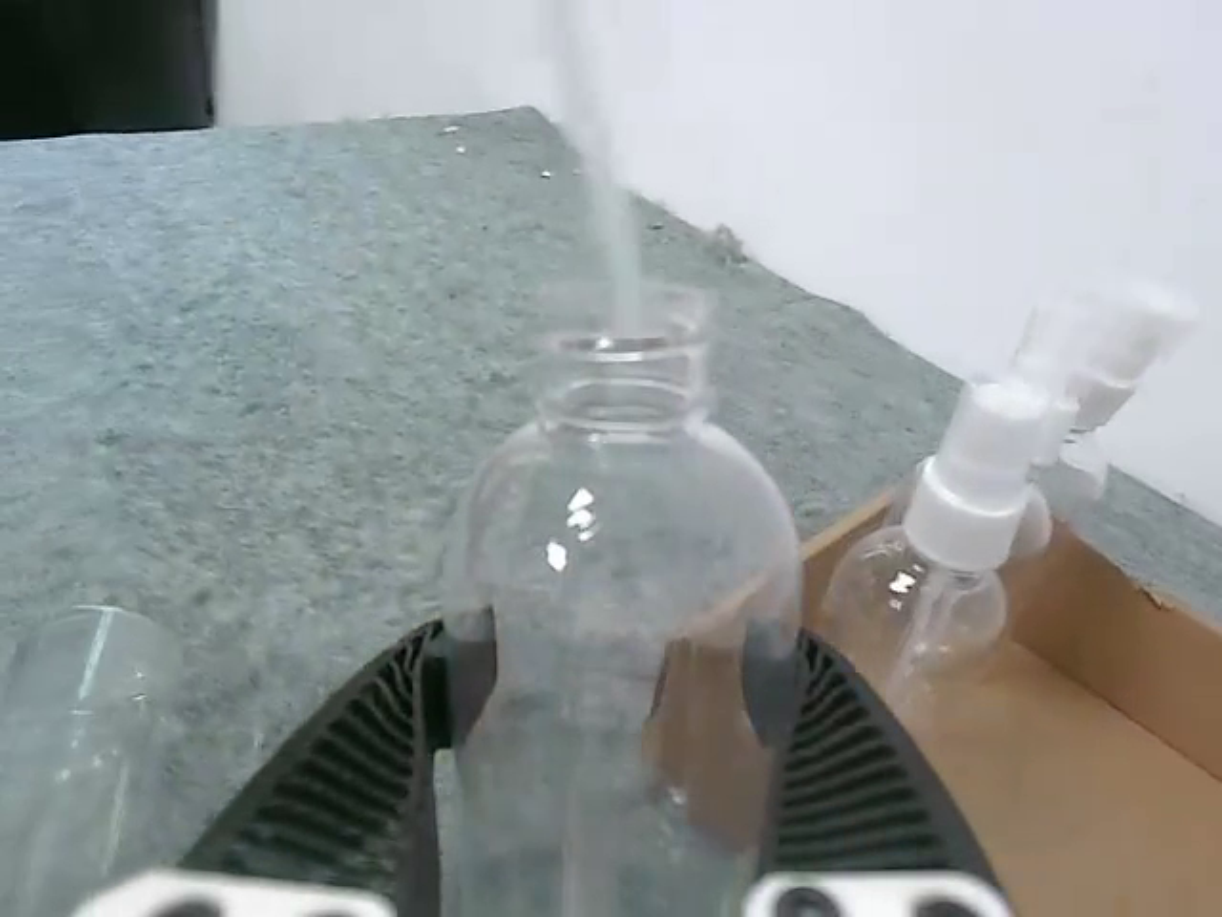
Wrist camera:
Depth of the cardboard box at (1079, 759) from the viewer?
[A] 2.6 inches
[B] 10.5 inches
[C] 21.0 inches
[D] 5.3 inches
B
How much is the distance from the grey felt at (264, 348) to the cardboard box at (1079, 759)?
[A] 13.6 inches
[B] 2.1 inches
[C] 7.3 inches
[D] 4.0 inches
A
Please, the length of the white cap at (969, 497)?
[A] 2.5 inches
[B] 3.5 inches
[C] 1.8 inches
[D] 1.2 inches
C
Quick one: depth of the grey felt at (264, 348)?
[A] 6.8 inches
[B] 15.0 inches
B
